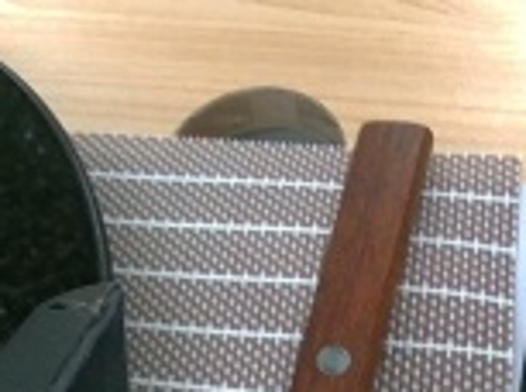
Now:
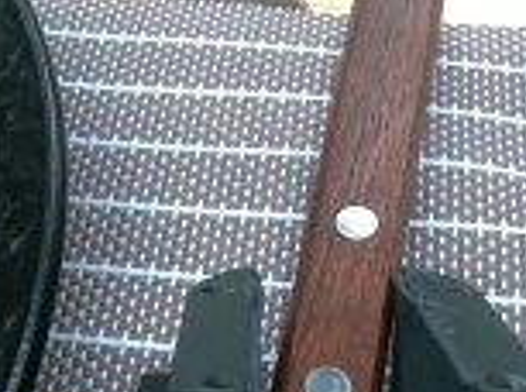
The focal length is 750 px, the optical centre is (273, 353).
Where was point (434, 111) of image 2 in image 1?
[422, 241]
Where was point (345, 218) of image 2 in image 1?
[324, 354]
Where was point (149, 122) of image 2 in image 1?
[189, 254]
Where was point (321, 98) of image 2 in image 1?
[327, 231]
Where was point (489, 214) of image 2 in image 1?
[458, 337]
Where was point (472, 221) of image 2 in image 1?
[443, 343]
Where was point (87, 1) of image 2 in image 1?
[144, 145]
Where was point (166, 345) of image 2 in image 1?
out of view
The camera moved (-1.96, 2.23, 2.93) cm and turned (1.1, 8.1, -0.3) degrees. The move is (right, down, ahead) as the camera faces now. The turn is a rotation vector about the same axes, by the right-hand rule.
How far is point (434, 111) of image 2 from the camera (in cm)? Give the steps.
Same point in image 1: (422, 241)
Lens distortion: small
Without the rotation = (422, 241) rotated by (-1.1, -8.1, 0.3) degrees = (314, 258)
Parallax in y = 258 − 111 = 147 px
Pixels from centre = 258 − 353 = -95 px
Depth = (focal length × move down − pixels from centre × move ahead) / parallax = (750 × 2.23 − (-95) × 2.93) / 147 = (1672.5 − (-278.35)) / 147 = 1950.85 / 147 = 13.3 cm
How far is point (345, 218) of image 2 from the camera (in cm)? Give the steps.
Same point in image 1: (324, 354)
Lens distortion: small
Without the rotation = (324, 354) rotated by (-1.1, -8.1, 0.3) degrees = (218, 368)
Parallax in y = 368 − 218 = 150 px
Pixels from centre = 368 − 353 = 15 px
Depth = (focal length × move down − pixels from centre × move ahead) / parallax = (750 × 2.23 − 15 × 2.93) / 150 = (1672.5 − 43.95) / 150 = 1628.55 / 150 = 10.9 cm
